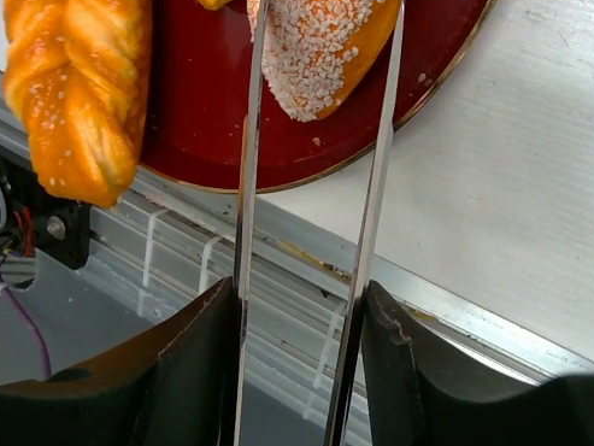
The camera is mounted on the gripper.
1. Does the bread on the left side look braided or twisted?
Yes, it looks braided.
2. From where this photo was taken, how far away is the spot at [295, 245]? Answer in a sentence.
The spot at [295, 245] appears at a camera distance of 30 centimetres.
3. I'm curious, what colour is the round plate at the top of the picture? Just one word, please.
Red
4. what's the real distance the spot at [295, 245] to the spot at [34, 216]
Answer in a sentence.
The 3D distance between the spot at [295, 245] and the spot at [34, 216] comes to 24 centimetres.
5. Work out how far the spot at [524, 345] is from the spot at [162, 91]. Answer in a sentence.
The estimated distance from the spot at [162, 91] to the spot at [524, 345] is 25 centimetres.
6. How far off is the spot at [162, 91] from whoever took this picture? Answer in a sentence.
The estimated depth of the spot at [162, 91] from the camera is 30 centimetres.
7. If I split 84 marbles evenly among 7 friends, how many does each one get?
Each friend gets 12 marbles.
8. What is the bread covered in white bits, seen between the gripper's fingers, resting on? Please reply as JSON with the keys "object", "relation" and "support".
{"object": "bread covered in white bits", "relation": "on", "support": "round plate"}
